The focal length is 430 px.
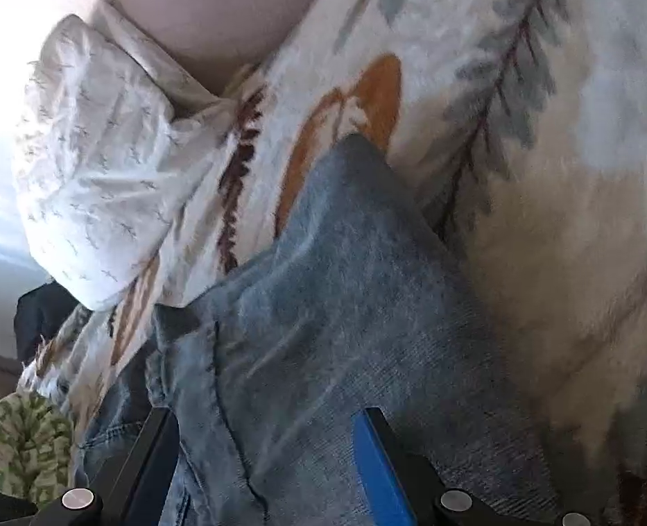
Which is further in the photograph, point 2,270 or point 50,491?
point 2,270

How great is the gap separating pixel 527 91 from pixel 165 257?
0.404m

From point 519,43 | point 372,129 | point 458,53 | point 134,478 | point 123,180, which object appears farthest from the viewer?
point 123,180

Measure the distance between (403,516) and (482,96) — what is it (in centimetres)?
17.8

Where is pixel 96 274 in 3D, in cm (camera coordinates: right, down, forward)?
(-29.1, 1.0, 49.3)

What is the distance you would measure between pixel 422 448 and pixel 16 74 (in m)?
0.890

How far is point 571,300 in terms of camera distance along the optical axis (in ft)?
0.403

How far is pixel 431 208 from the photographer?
0.608 feet

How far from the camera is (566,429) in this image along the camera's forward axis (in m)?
0.108

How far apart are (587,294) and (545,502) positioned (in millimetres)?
67

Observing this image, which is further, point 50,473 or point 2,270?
point 2,270

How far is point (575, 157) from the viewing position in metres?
0.135

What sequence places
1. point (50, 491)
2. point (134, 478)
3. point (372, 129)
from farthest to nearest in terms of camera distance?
point (50, 491), point (372, 129), point (134, 478)

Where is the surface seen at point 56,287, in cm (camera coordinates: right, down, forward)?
(-46.9, 3.5, 64.7)

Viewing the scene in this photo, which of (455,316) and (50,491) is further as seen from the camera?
(50,491)

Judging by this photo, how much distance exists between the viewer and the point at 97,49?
40.4 cm

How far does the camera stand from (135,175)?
15.98 inches

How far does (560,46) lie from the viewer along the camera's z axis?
149 millimetres

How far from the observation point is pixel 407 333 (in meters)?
0.128

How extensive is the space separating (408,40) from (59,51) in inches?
16.86

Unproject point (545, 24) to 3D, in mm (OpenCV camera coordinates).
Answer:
(107, -112, 157)

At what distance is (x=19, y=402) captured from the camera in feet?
1.859

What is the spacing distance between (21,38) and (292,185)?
0.693 meters
